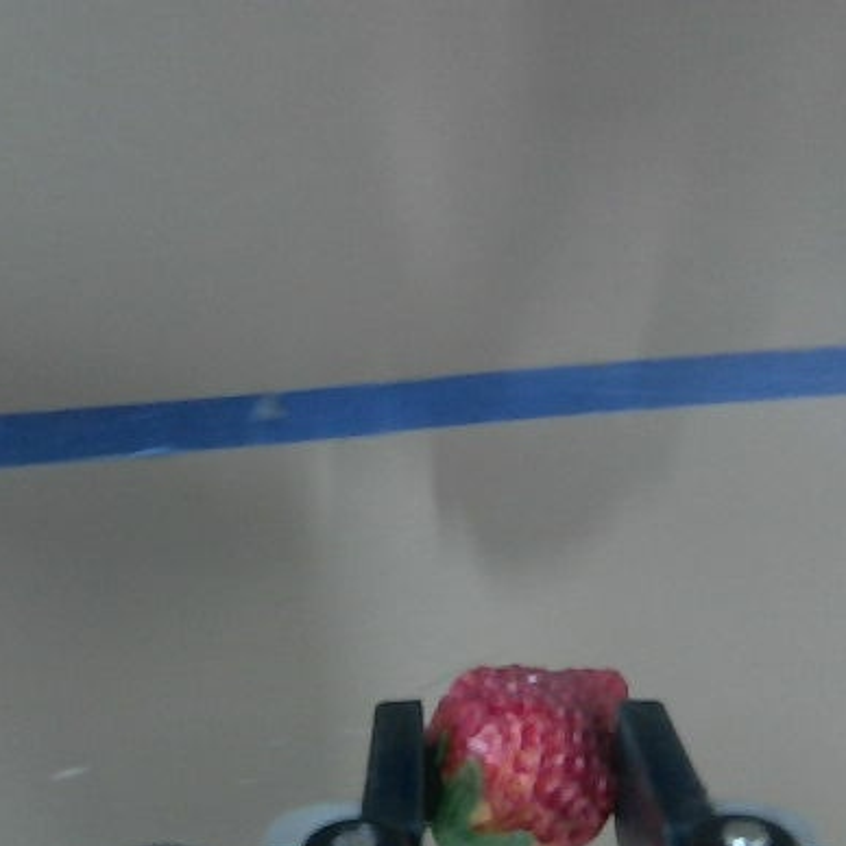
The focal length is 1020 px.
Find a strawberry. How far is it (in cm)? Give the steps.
Position in the image: (522, 735)
Endpoints: (439, 772), (613, 781)
Apparent span = √((613 - 439)² + (781 - 772)²) = 174 px
Actual span ≈ 2.5 cm
Depth = focal length · actual span / apparent span = 1020 · 2.5 / 174 = 14.7 cm
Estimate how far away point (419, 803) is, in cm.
12.6
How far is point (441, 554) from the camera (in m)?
0.20
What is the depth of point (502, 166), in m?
0.17
